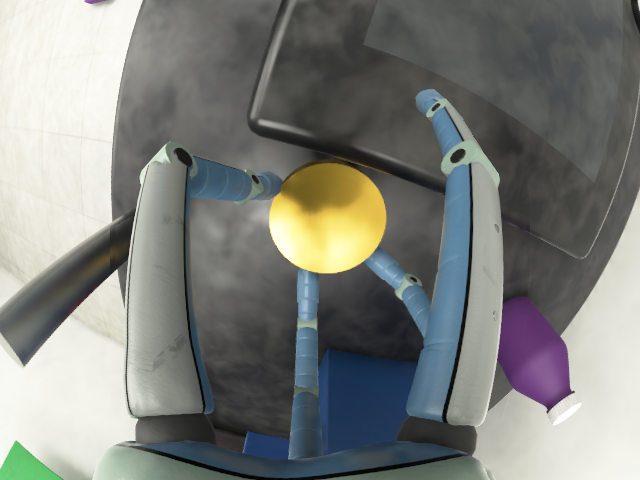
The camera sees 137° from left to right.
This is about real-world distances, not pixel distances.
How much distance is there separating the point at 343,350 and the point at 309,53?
1.129 ft

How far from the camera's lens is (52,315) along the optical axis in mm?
97

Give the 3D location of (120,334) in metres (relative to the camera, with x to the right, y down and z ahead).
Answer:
(-1.671, 0.791, 1.708)

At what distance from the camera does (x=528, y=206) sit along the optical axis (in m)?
0.213

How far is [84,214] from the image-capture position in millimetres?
1250

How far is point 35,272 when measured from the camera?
4.969ft

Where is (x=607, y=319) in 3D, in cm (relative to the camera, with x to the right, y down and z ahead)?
(97.2, 26.9, 49.5)

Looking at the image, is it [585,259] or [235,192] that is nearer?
[235,192]

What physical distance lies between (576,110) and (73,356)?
2866 millimetres

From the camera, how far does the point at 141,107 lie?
214 millimetres

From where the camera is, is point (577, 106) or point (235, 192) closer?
point (235, 192)

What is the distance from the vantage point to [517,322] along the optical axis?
0.265 meters

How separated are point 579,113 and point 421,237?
237 mm

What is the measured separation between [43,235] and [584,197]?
2.787 meters

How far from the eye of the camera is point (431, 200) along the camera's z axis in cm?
25.2

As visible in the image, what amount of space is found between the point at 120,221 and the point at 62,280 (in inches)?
3.23

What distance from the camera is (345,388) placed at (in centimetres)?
28.9

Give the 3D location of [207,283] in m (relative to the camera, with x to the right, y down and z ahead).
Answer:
(-0.137, 0.053, 0.303)

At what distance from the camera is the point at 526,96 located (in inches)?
6.59

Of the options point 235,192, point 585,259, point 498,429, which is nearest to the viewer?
point 235,192

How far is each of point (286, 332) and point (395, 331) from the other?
143mm

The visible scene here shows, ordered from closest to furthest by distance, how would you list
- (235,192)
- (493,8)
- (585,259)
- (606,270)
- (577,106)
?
(235,192), (493,8), (577,106), (585,259), (606,270)

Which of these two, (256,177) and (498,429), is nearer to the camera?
(256,177)
